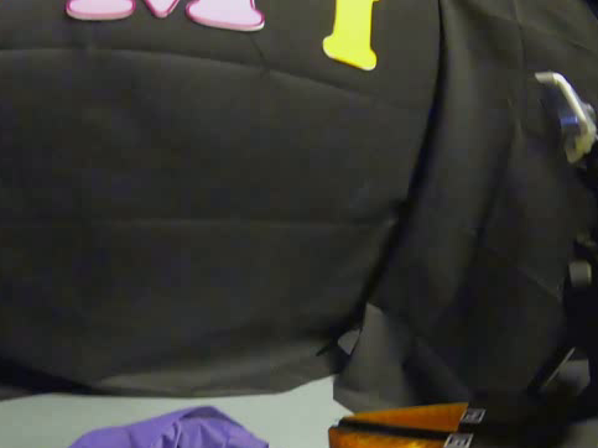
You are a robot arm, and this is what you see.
Query: Which is nearest the camera out of the point at (279, 146) and the point at (228, 391)?
Result: The nearer one is the point at (279, 146).
Query: Which has the larger depth value, the point at (6, 370) or the point at (95, 384)?
Result: I'd go with the point at (95, 384).
Query: Give me the range from the camera to the point at (164, 383). (Unit: millimeters)
Result: It's roughly 877 millimeters from the lens.
Query: How far apart, point to point, are the point at (228, 391) and the point at (279, 146) in millimeters?
Result: Around 723 millimeters.
Query: Say the depth of the point at (175, 42). (Unit: millimeters)
Result: 606 millimeters, roughly.
